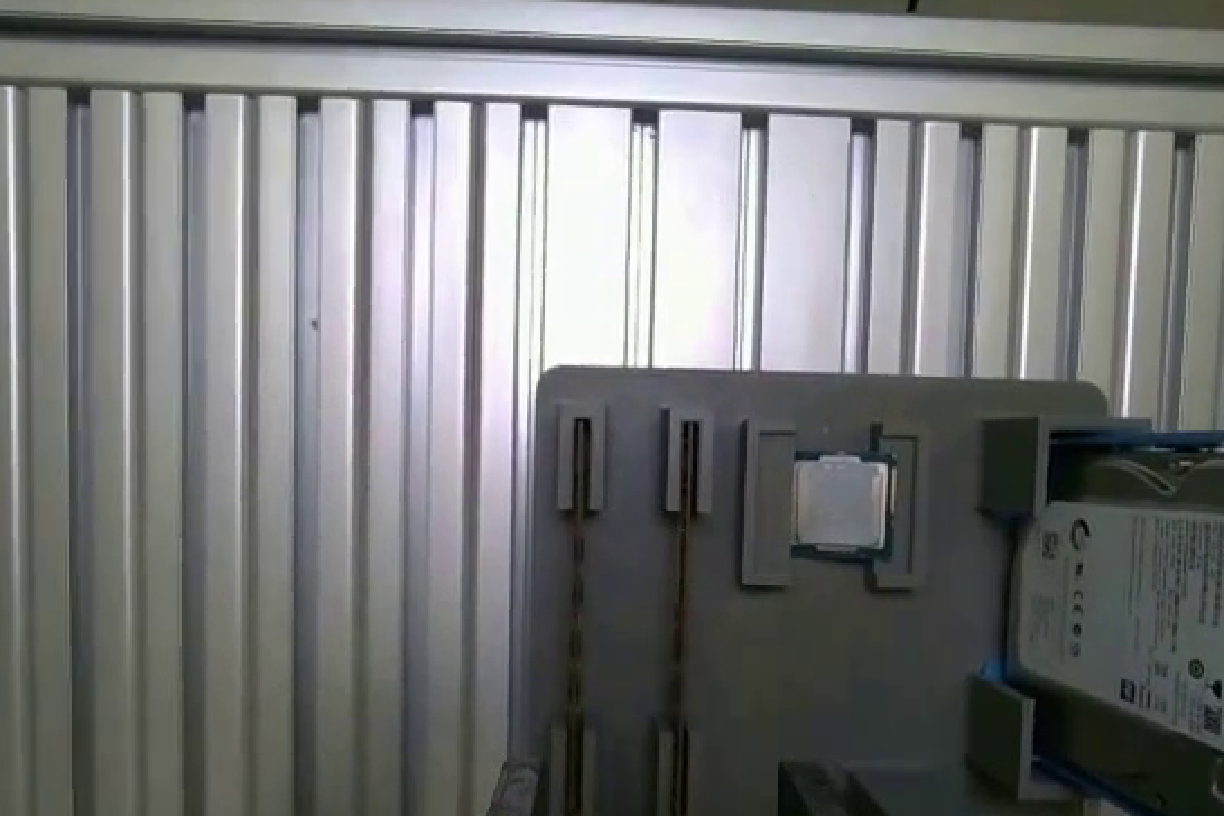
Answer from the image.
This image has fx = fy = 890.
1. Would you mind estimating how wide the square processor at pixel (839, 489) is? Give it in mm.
33
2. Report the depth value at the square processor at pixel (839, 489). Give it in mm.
306
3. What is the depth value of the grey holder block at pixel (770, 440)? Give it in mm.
305
